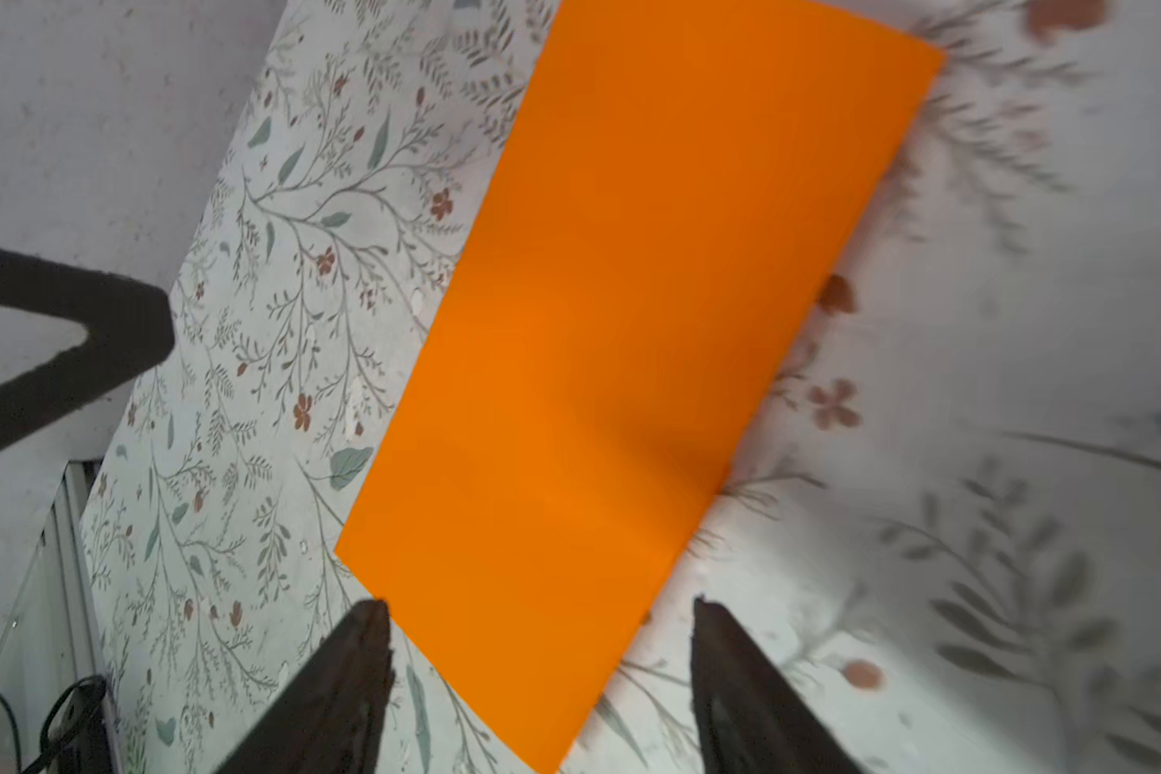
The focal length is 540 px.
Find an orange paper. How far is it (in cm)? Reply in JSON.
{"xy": [721, 105], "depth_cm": 13.4}
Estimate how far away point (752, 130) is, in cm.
13.1
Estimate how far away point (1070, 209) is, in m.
0.112
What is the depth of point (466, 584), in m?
0.162
